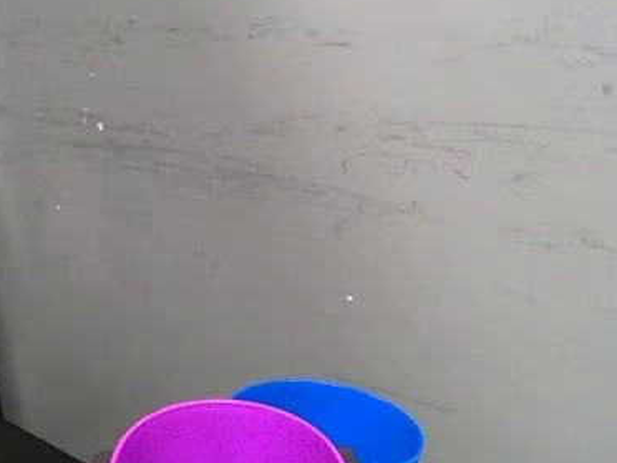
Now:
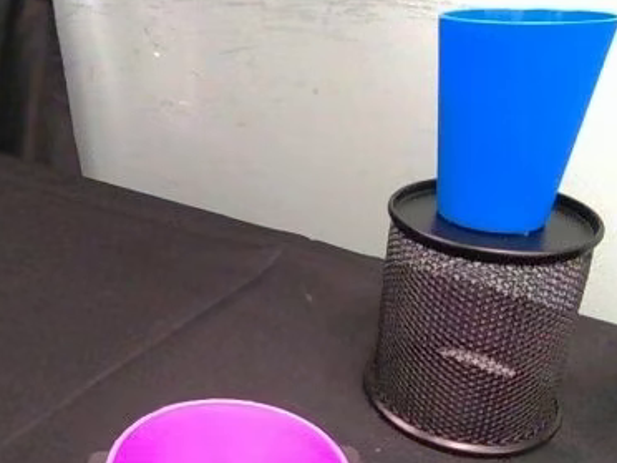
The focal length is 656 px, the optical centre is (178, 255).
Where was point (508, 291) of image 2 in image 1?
out of view
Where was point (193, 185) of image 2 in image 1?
[98, 341]
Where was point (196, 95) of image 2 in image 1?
[98, 253]
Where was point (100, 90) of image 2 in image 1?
[5, 236]
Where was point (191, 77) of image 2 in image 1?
[92, 234]
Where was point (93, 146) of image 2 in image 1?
out of view
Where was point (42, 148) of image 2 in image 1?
out of view
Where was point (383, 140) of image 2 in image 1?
[283, 319]
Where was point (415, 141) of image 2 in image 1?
[315, 325]
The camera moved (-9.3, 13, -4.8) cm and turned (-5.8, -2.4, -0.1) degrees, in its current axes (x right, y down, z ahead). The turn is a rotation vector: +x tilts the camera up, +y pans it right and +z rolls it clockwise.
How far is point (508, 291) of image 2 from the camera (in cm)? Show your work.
Same point in image 1: out of view, so can't triangulate
Depth by eye: about 24.8 cm
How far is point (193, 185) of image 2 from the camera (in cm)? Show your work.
Same point in image 1: (98, 341)
Lens distortion: small
Corrected for the turn = (98, 341) rotated by (5.8, 2.4, 0.1) degrees = (126, 274)
Parallax in y = 274 - 185 = 89 px
Pixels from centre = 274 - 255 = 19 px
Depth = (focal length * move down - pixels from centre * move ahead) / parallax = (656 * 13 - 19 * (-4.8)) / 89 = (8528 - (-91.2)) / 89 = 8619.2 / 89 = 96.8 cm
